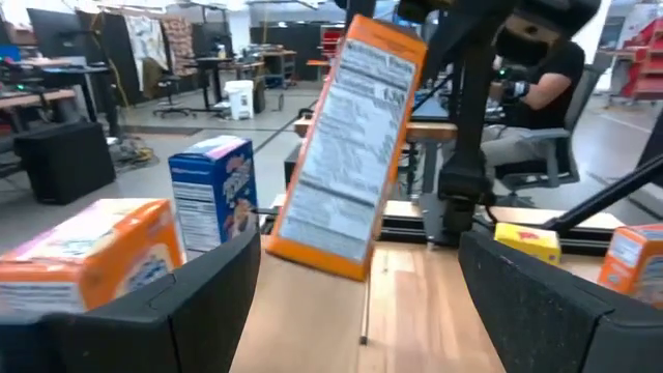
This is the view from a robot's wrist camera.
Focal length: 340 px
Input: distance from fingertips to the orange cereal box at 329,217? (Unit: cm) Leave out the unit.
Output: 3.1
Input: I want to know the distance between the gripper fingertips and the blue cereal box at 212,176. (Unit: cm) Leave out the unit.
Output: 19.4
Input: How far is the yellow box at 535,241 beyond where the jaws currently end, along the gripper axis? (Unit: cm) Leave out the unit.
Output: 28.0
Input: Where is the yellow box at 535,241 left-right relative to the gripper fingers, and how far? (Unit: cm) Leave out the unit. Use signs: + is right.
Output: 24.5
